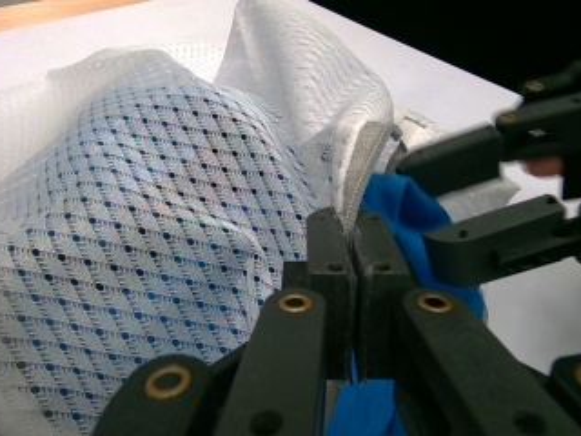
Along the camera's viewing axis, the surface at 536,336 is 19.1 cm out.
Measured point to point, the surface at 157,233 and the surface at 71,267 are 2.6 cm apart.
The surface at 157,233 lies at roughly 12.7 cm from the camera.
